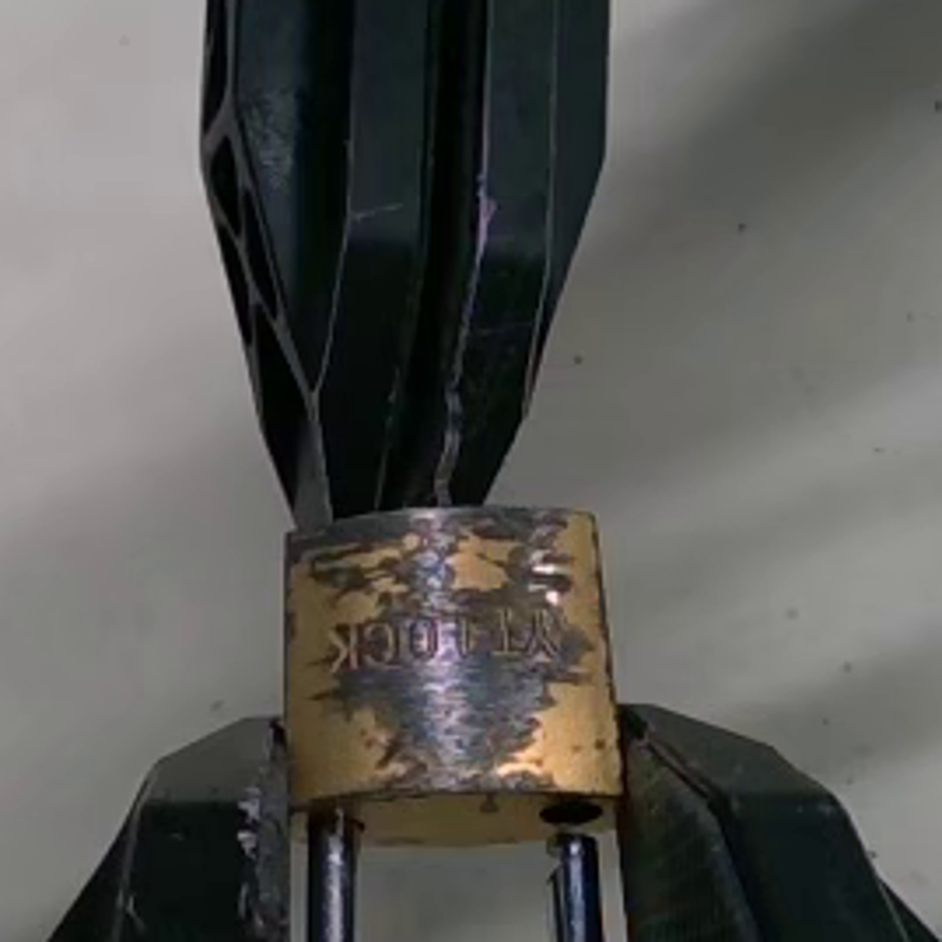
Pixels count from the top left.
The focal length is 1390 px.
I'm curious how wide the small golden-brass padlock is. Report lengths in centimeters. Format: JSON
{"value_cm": 2.3}
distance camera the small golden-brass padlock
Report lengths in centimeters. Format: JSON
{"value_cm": 9.5}
